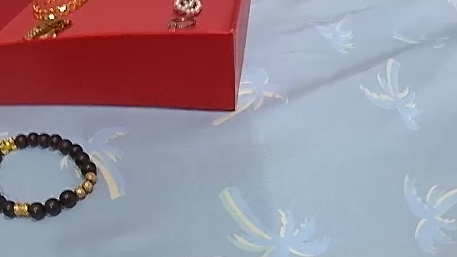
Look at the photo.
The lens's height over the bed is 13 centimeters.
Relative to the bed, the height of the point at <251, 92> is 0 centimeters.
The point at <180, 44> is 4 centimeters above the bed.
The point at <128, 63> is 3 centimeters above the bed.
